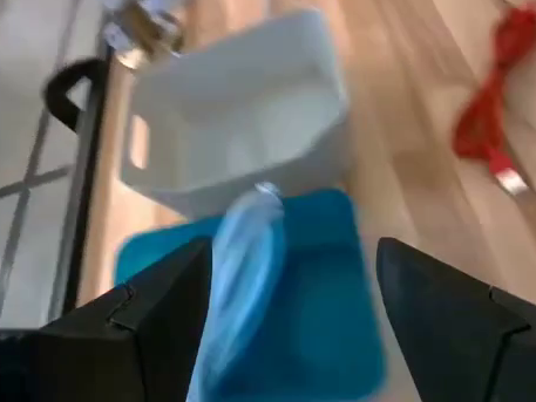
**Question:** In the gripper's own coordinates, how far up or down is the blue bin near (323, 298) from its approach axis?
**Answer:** down 11.6 cm

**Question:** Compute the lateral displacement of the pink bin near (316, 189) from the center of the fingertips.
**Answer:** I can't tell, because I don't see any pink bin.

